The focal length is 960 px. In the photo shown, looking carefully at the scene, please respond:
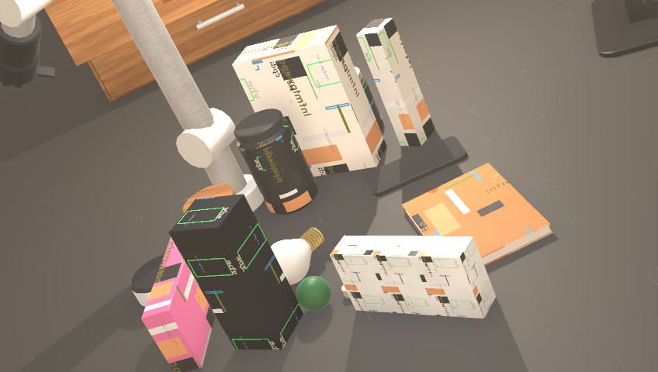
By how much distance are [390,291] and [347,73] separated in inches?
16.00

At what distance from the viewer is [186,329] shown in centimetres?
116.5

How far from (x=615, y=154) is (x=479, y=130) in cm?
23.9

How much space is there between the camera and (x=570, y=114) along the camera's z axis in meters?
1.35

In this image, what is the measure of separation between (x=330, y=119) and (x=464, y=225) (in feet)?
1.02

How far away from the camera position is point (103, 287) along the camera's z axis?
1447 millimetres

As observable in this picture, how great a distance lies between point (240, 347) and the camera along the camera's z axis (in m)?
1.18

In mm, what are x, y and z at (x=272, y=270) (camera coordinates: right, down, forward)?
(-67, 101, 1141)

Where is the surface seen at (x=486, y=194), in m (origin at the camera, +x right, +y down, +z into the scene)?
(0.201, 0.010, 1.235)

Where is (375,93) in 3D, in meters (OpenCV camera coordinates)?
(0.081, -0.160, 1.659)

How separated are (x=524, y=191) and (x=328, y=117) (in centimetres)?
32.5

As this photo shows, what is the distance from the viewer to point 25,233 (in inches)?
67.98

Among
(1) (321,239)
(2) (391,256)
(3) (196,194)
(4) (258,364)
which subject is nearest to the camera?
(2) (391,256)

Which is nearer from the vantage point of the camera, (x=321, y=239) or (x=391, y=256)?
(x=391, y=256)

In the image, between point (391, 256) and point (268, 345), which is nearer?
point (391, 256)

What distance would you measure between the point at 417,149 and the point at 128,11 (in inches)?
18.11

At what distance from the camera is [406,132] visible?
1.44 meters

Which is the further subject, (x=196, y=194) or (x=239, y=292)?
(x=196, y=194)

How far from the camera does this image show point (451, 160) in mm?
1353

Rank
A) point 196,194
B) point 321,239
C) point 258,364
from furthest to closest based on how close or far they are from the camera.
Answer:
point 196,194 → point 321,239 → point 258,364

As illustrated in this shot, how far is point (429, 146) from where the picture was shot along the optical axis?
1411 mm

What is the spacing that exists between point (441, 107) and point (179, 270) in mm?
533

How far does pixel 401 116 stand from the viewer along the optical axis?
4.667ft
